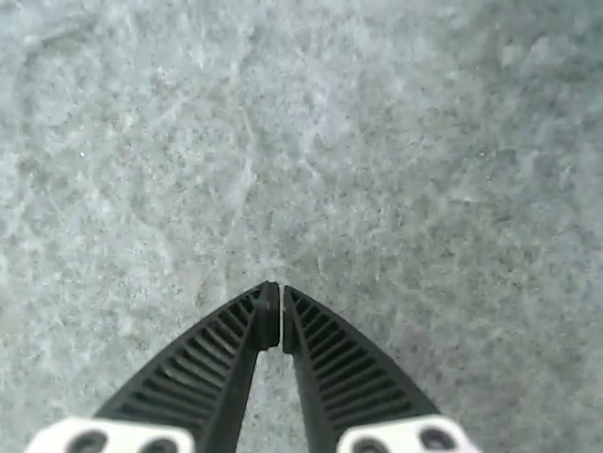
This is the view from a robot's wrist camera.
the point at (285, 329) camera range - 11.5 cm
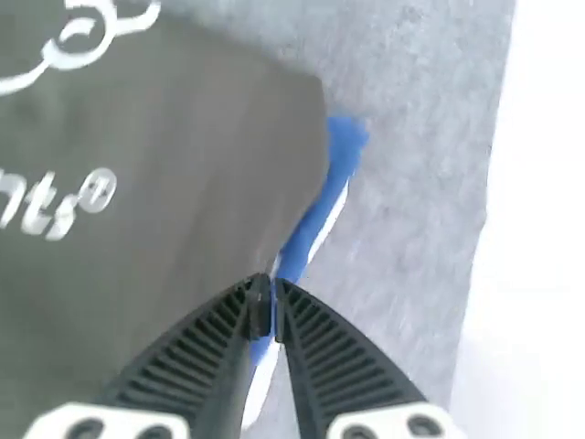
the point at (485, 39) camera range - 32.9 cm
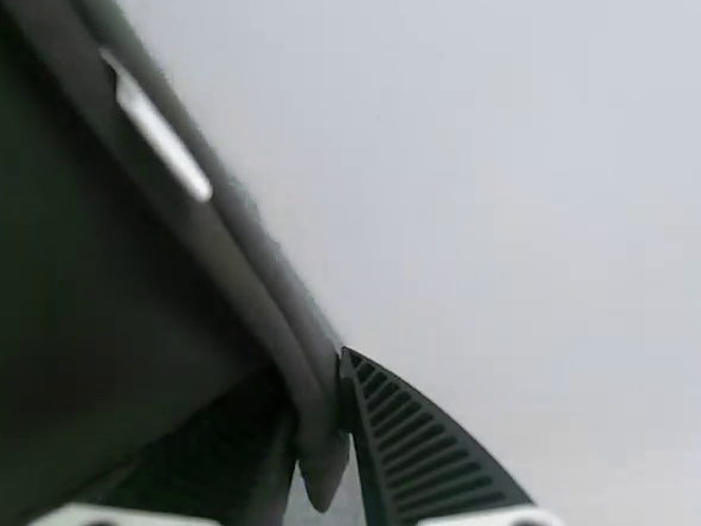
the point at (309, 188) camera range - 41.5 cm
